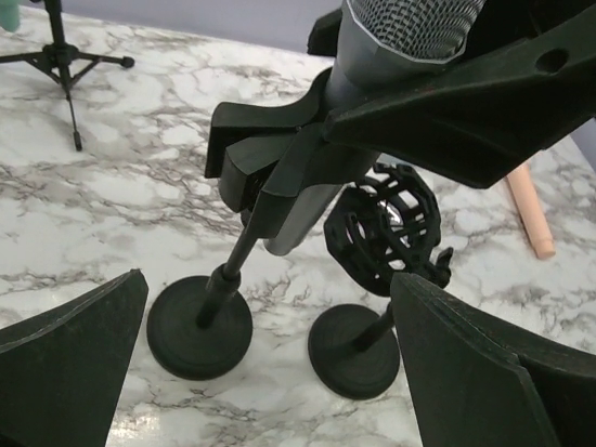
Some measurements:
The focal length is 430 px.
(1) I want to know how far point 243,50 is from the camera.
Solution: Around 76.3 cm
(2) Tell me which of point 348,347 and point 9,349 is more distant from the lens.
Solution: Point 348,347
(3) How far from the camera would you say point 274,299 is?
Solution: Around 49.7 cm
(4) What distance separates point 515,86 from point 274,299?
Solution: Around 39.3 cm
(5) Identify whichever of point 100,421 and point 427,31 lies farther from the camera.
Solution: Point 427,31
